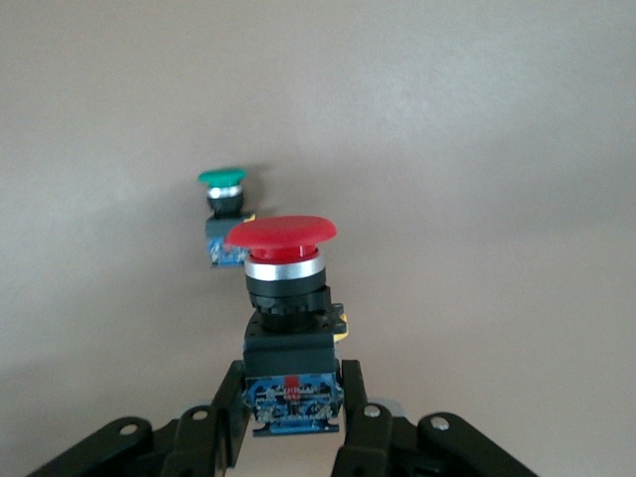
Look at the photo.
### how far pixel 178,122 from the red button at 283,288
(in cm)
Around 24.3 cm.

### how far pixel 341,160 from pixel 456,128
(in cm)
Around 9.6 cm.

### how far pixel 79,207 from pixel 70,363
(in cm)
Around 16.4 cm.

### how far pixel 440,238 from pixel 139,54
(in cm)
Around 29.2 cm.

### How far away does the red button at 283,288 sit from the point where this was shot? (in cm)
That's 13.5 cm.

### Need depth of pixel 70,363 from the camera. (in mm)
The depth is 387 mm.

